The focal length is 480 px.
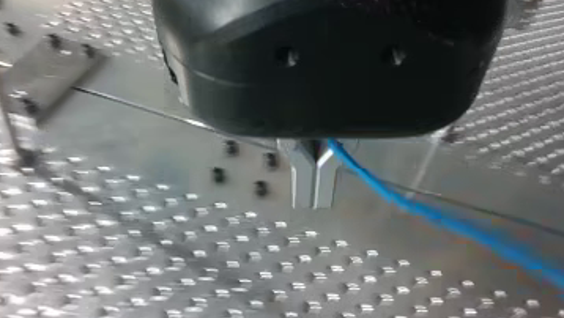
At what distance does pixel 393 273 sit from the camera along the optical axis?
0.968 feet

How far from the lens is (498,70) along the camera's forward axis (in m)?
0.499

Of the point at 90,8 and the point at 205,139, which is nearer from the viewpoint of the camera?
the point at 205,139

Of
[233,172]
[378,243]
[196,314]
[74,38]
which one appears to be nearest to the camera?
[196,314]

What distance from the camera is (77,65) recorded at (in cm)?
37.9

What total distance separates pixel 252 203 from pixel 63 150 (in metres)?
0.131

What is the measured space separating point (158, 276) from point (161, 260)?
10mm

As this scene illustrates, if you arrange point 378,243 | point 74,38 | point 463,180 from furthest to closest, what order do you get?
point 74,38 > point 463,180 > point 378,243

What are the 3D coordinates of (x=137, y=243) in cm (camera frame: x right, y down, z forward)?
(-8.4, 4.9, 27.8)

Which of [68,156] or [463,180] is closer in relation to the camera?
[68,156]

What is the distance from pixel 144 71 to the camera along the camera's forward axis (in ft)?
1.296

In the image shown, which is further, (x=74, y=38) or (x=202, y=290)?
(x=74, y=38)

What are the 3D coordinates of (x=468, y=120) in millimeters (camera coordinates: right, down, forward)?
(164, -34, 425)

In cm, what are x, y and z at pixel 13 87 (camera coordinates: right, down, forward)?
(-19.5, -5.2, 34.7)

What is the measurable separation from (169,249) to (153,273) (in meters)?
0.017

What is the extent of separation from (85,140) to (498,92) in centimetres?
37.4

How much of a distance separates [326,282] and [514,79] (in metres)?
0.334

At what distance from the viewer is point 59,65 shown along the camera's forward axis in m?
0.375

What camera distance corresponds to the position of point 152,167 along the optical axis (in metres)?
0.321

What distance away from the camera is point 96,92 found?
0.367 m

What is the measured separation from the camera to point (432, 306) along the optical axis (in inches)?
11.08

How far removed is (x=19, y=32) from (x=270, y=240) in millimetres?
287

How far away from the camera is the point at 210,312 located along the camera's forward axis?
0.835 feet
